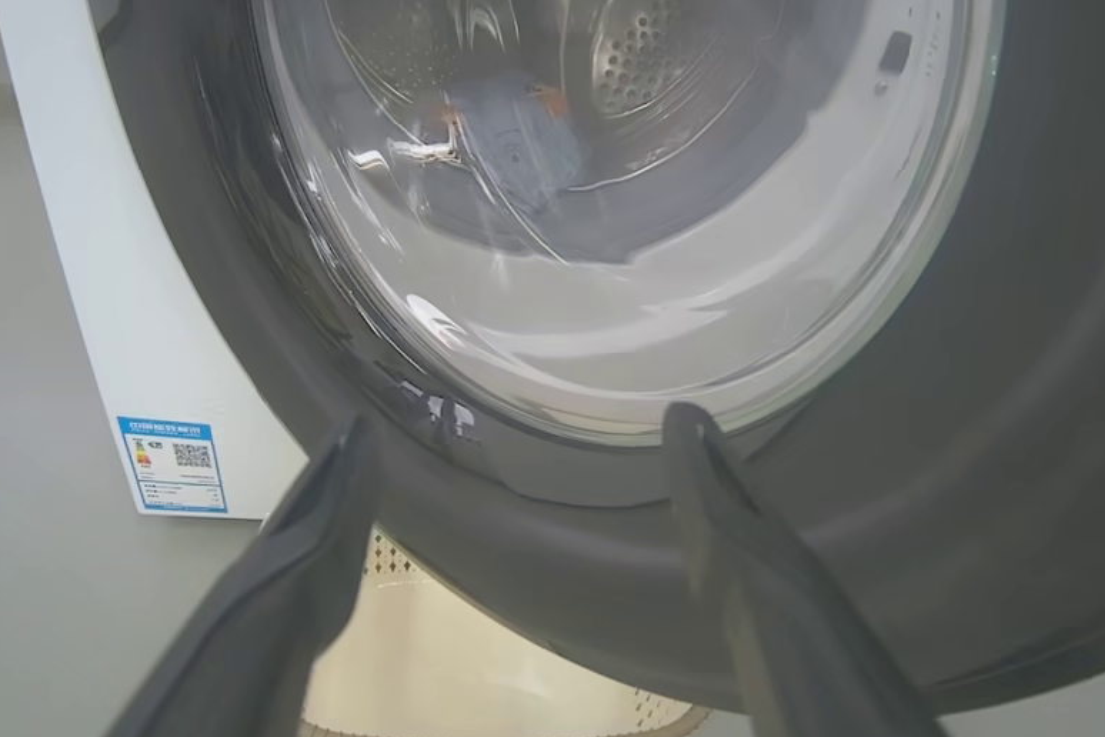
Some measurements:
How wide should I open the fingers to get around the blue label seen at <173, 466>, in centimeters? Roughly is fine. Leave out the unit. 7
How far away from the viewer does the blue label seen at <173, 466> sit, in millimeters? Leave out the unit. 526
